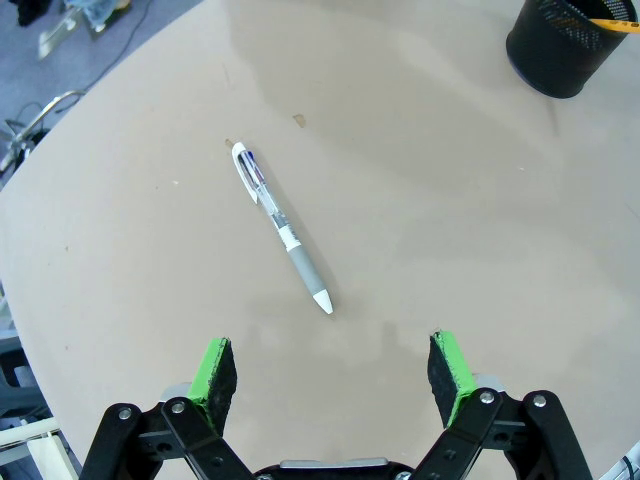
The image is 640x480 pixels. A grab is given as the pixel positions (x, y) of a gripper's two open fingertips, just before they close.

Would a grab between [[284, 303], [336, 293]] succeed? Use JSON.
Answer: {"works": false, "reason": "slips"}

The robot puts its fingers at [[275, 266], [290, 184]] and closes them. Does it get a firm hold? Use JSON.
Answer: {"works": false, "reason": "slips"}

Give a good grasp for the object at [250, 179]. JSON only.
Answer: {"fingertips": [[261, 236], [301, 211]]}

